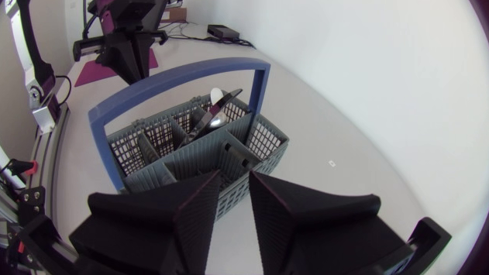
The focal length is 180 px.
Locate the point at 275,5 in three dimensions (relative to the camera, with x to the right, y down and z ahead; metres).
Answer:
(0.165, -0.663, 0.694)

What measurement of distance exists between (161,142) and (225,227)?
16.8 cm

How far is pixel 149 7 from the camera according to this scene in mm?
157

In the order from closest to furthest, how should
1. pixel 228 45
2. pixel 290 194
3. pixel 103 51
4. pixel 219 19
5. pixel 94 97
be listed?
pixel 290 194 → pixel 103 51 → pixel 94 97 → pixel 228 45 → pixel 219 19

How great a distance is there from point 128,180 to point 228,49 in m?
0.837

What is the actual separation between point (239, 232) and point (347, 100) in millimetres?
591

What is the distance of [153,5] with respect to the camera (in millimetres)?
159

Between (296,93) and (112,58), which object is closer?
(112,58)

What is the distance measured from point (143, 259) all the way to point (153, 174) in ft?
0.559

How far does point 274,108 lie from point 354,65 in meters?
0.357

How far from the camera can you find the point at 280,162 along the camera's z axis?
376mm

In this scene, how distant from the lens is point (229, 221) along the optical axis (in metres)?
0.263

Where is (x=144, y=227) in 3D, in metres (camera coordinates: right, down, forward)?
(-0.026, 0.024, 0.036)

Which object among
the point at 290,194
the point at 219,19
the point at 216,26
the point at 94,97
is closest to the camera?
the point at 290,194

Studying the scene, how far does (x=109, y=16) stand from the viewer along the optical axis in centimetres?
14.3

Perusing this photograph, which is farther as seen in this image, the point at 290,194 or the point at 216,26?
the point at 216,26

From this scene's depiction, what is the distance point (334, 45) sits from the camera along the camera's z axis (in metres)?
0.548

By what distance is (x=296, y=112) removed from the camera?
0.531m

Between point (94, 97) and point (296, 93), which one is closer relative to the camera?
point (94, 97)

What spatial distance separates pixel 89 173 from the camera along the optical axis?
23.8 cm

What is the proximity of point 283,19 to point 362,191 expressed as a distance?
78.8 cm

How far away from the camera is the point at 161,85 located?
0.393 feet

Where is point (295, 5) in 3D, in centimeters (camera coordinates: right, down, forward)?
(23.8, -59.2, 61.1)
